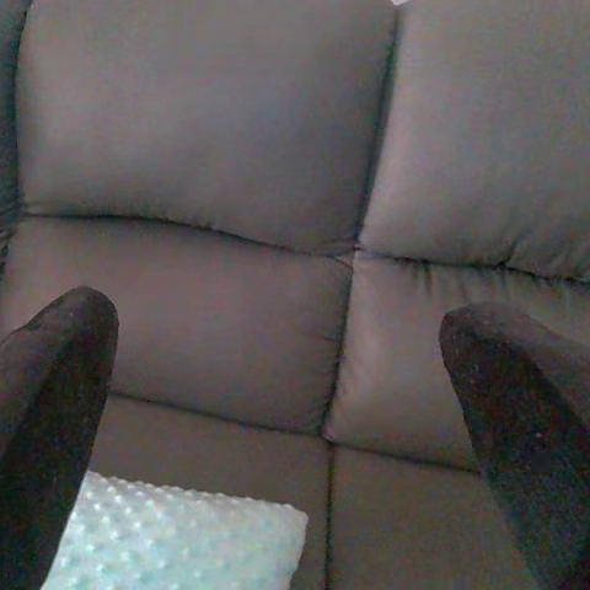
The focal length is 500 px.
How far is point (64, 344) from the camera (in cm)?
7.5
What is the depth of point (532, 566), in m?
0.071
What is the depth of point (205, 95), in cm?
62.5
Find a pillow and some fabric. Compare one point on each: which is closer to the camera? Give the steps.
Pillow: pixel (133, 535), depth ≈ 39.5 cm
Fabric: pixel (224, 116), depth ≈ 62.9 cm
Comparison: 39.5 < 62.9
Closer: pillow
